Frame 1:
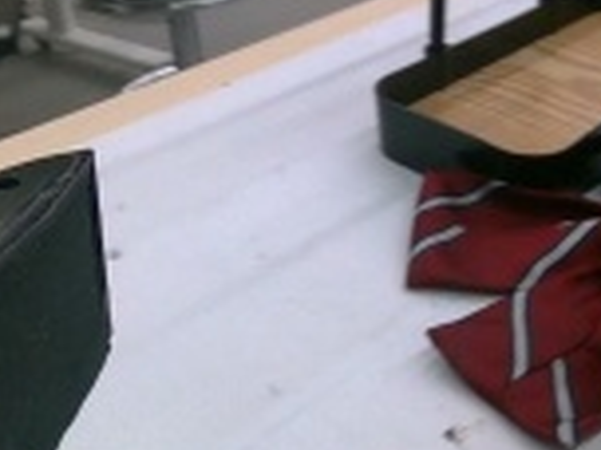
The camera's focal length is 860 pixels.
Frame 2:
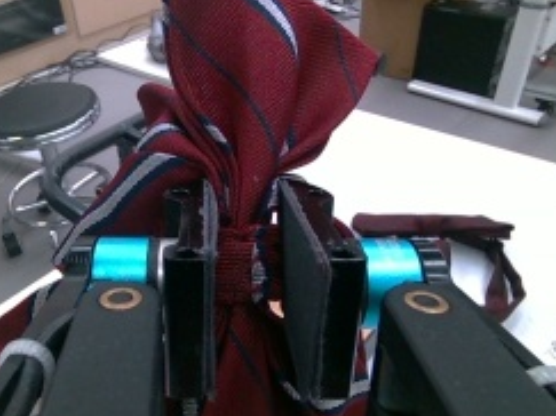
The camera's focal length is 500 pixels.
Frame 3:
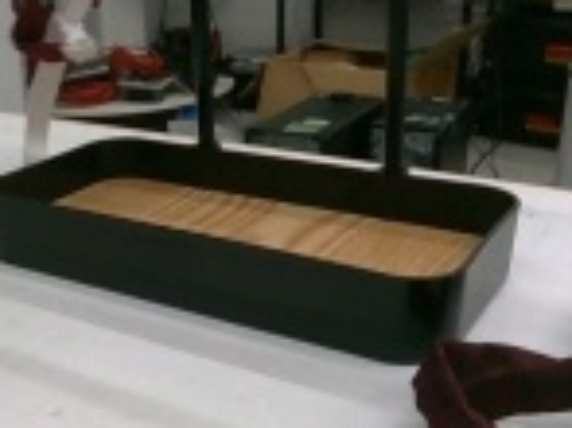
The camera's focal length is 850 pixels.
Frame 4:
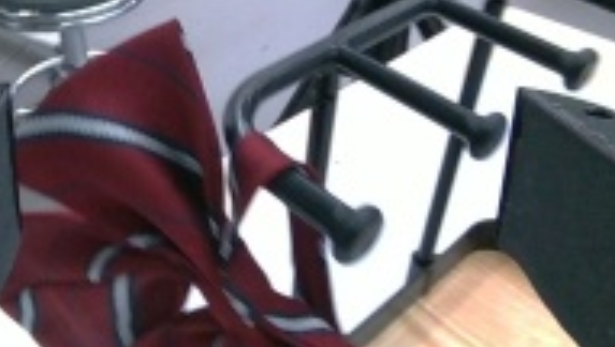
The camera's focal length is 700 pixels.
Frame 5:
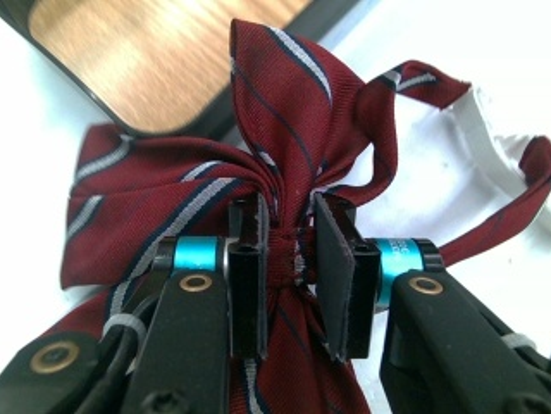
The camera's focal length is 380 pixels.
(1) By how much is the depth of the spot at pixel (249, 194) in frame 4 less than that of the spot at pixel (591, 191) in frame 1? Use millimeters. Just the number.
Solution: 190
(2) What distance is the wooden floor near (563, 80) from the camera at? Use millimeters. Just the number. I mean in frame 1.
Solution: 411
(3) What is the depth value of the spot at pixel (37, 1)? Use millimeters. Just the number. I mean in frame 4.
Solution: 1085
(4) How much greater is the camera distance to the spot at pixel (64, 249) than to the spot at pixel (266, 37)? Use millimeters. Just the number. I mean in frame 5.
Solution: 39
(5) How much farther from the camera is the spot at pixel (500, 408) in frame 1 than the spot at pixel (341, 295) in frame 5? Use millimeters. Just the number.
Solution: 181
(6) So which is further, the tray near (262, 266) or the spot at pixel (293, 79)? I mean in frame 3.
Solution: spot at pixel (293, 79)
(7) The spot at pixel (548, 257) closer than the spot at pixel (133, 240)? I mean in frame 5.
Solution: No
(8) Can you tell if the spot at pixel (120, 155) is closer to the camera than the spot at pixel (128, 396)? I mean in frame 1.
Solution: No
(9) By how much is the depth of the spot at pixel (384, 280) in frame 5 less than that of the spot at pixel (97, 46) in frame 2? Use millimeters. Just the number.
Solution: 2668
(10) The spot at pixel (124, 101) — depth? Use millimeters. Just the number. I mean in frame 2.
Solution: 2179
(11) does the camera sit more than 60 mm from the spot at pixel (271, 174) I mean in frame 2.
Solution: Yes
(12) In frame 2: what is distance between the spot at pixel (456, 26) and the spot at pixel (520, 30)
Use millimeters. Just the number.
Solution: 236
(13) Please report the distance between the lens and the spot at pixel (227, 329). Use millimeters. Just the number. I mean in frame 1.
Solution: 302
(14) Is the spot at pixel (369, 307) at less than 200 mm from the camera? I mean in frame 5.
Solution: Yes
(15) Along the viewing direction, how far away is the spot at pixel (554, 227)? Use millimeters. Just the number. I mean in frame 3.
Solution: 385
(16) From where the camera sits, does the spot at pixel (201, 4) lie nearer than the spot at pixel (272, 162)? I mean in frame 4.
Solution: No
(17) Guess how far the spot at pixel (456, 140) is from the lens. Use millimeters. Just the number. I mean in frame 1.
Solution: 342
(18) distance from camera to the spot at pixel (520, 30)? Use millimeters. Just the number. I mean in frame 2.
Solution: 1832
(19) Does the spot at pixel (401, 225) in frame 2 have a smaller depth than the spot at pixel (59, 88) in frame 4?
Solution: No
